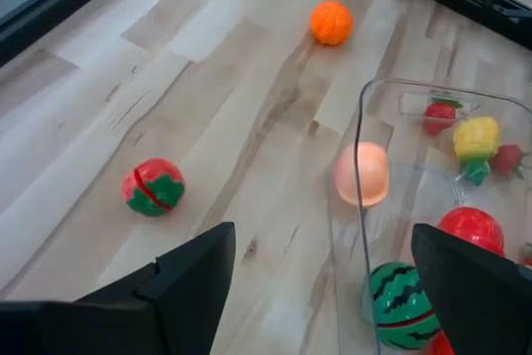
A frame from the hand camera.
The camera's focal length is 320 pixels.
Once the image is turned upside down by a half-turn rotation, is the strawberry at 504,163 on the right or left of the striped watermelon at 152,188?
Left.
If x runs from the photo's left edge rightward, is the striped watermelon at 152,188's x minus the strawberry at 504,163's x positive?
No.
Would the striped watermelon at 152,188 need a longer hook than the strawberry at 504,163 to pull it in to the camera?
No.
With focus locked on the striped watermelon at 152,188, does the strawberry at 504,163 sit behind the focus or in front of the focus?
Behind the focus.
